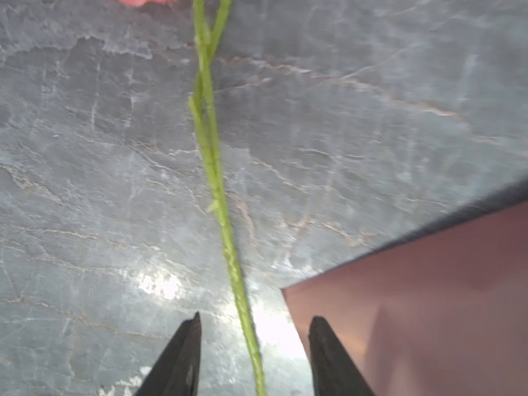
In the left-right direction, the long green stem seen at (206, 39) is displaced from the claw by 1.6cm left.
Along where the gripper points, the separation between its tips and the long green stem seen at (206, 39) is 7.2cm.
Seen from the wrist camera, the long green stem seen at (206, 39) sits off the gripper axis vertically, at 8.3cm up.
